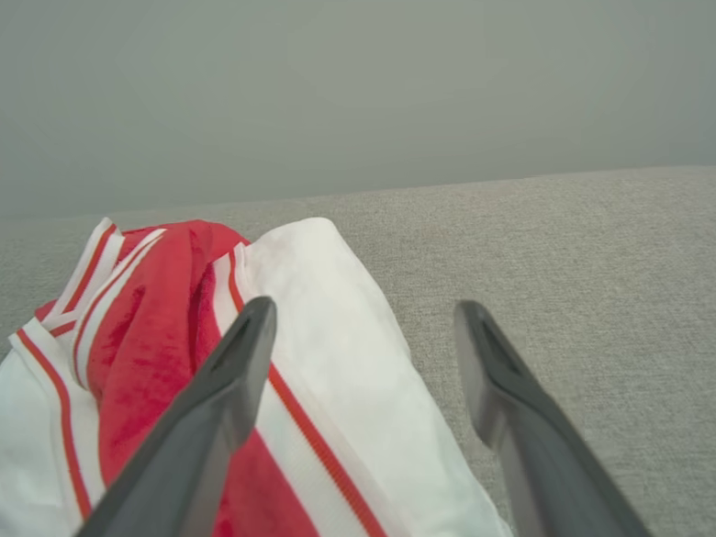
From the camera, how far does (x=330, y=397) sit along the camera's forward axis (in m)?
0.126

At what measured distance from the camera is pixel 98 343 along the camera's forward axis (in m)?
0.158

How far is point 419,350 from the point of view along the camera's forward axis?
203 millimetres

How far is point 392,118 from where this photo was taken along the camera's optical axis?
513 millimetres

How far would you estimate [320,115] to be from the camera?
0.517 meters

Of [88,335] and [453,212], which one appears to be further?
[453,212]

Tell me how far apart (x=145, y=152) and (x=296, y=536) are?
56.8 centimetres

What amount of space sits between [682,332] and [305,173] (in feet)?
1.453

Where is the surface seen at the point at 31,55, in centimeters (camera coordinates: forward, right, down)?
(50.3, -37.6, -24.6)

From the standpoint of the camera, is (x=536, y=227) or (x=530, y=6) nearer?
(x=536, y=227)

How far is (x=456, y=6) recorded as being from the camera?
1.451ft

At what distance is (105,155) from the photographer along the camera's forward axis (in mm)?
573

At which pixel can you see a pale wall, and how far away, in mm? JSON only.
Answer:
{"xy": [313, 51], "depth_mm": 477}

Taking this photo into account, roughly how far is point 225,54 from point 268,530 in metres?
0.497

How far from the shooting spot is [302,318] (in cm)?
15.2

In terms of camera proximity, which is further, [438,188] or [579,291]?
[438,188]

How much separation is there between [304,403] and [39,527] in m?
0.098

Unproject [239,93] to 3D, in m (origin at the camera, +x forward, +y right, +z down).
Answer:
(0.510, -0.135, -0.199)

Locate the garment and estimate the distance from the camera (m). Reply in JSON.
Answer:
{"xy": [157, 337], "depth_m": 0.148}
